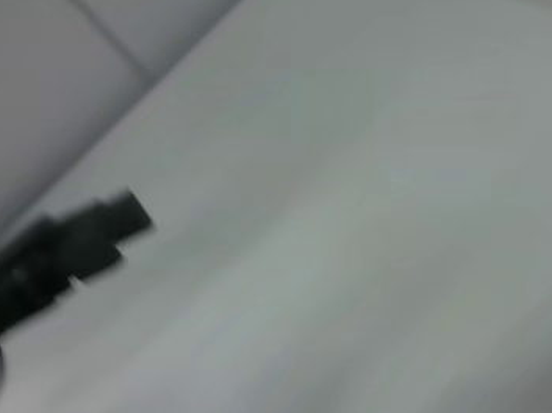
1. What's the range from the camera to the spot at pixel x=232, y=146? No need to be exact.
~0.70 metres
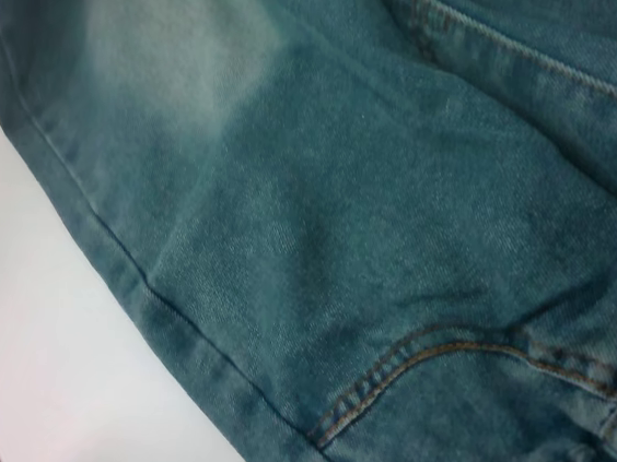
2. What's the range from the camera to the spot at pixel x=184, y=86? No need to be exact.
~0.33 metres
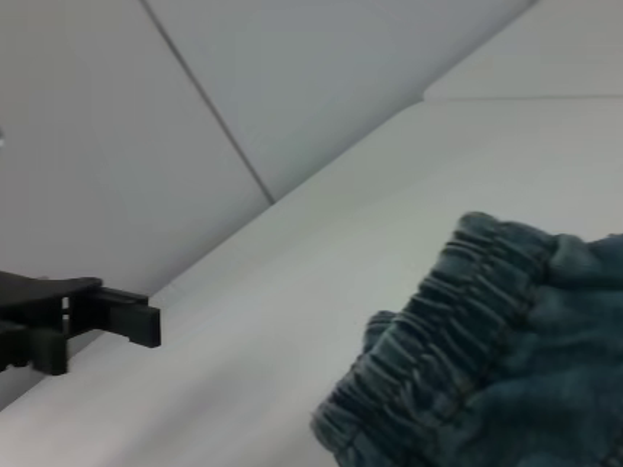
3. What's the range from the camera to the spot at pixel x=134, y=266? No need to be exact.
~0.89 metres
